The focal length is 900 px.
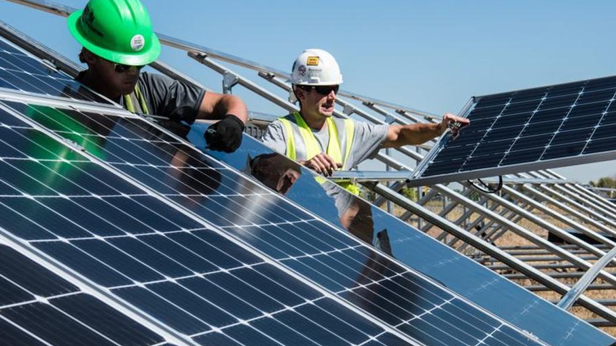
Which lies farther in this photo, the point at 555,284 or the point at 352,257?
the point at 555,284

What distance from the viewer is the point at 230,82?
9271 millimetres

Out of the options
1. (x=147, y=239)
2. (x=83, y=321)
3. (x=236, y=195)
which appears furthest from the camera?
(x=236, y=195)

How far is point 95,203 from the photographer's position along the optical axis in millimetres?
3201

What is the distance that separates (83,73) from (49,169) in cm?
220

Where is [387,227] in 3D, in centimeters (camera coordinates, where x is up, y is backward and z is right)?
(-32, -521, 46)

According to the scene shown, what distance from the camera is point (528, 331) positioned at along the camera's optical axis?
4.34 meters

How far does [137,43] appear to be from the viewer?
202 inches

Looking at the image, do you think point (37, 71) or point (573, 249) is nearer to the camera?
point (37, 71)

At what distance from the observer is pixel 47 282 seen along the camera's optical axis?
234cm

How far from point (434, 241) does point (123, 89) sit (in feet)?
6.78

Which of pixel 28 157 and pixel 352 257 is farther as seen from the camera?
pixel 352 257

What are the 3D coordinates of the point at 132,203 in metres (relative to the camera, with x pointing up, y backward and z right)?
(-0.12, -3.42, -0.67)

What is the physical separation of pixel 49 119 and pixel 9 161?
100 cm

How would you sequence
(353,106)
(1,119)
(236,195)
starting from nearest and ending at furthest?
(1,119) < (236,195) < (353,106)

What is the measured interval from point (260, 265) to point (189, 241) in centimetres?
31

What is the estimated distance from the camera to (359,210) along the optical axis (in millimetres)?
5213

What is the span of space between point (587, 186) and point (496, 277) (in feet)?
51.6

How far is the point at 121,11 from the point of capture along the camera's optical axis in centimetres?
514

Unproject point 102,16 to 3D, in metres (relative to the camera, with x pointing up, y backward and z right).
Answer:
(0.89, -5.13, -1.16)

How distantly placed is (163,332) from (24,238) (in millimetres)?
490

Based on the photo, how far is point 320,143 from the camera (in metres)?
6.01

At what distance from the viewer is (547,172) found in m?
16.5
